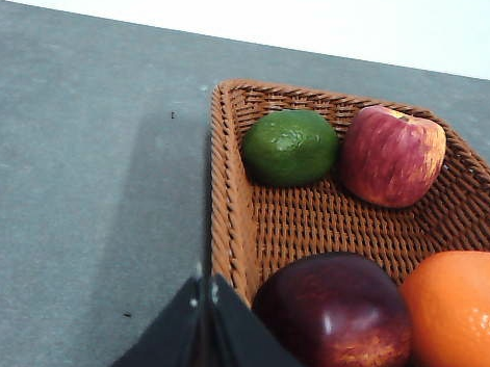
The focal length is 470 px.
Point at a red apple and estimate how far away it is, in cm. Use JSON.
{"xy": [391, 156], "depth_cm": 32.8}
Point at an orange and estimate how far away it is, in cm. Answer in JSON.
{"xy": [465, 296], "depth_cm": 21.3}
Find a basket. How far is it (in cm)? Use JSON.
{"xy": [266, 228], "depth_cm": 32.2}
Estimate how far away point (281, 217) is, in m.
0.335
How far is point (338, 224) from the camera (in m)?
0.340
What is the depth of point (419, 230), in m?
0.350
